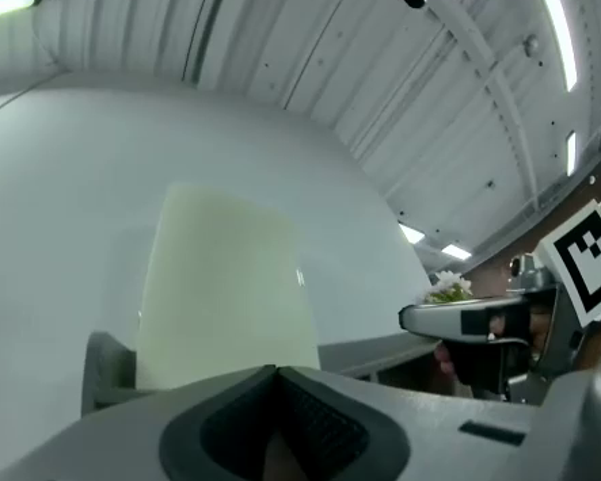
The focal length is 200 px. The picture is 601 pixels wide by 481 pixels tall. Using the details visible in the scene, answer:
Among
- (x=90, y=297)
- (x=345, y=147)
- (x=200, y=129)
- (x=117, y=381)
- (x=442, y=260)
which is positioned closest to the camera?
(x=117, y=381)

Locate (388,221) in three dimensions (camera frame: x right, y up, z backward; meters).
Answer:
(0.410, 0.094, -0.936)

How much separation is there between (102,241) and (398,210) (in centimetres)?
300.2

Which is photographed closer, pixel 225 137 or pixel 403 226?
pixel 225 137

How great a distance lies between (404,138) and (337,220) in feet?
5.68

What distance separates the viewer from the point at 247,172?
2.172ft

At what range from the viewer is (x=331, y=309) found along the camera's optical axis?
470 millimetres

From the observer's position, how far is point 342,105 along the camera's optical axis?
1.52 meters

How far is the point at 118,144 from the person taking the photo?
46.8 centimetres

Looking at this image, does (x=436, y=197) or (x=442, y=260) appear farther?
(x=442, y=260)

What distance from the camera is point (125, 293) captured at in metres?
0.27

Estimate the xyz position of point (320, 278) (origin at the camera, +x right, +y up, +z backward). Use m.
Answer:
(0.053, -0.096, -0.518)

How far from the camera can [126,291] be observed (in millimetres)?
274

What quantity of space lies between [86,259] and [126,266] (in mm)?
84

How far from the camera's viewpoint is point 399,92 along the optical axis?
1500mm

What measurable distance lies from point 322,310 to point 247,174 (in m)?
0.49

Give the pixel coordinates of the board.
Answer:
(217, 285)

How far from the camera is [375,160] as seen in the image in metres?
2.01
